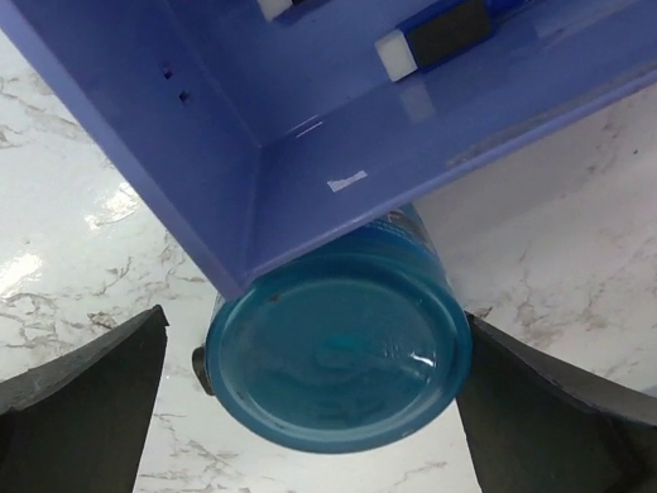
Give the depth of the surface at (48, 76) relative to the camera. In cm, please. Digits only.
7.6

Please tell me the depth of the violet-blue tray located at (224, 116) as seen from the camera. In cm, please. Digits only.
14.2

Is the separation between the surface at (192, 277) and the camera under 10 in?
yes

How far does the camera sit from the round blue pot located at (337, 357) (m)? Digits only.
0.114

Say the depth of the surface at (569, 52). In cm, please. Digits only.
10.9

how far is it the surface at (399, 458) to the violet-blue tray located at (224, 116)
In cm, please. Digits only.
18.5

